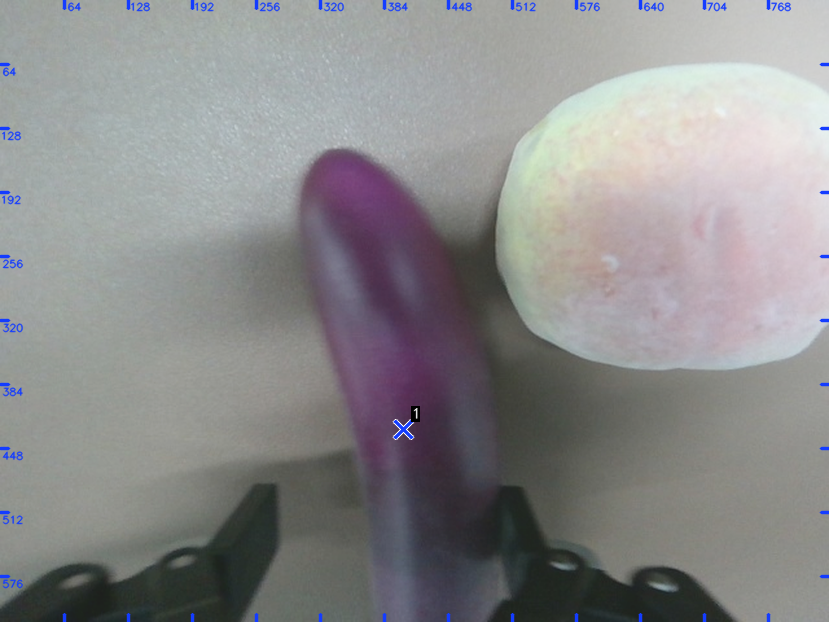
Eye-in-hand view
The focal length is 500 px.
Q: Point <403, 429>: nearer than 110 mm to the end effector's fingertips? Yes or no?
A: yes
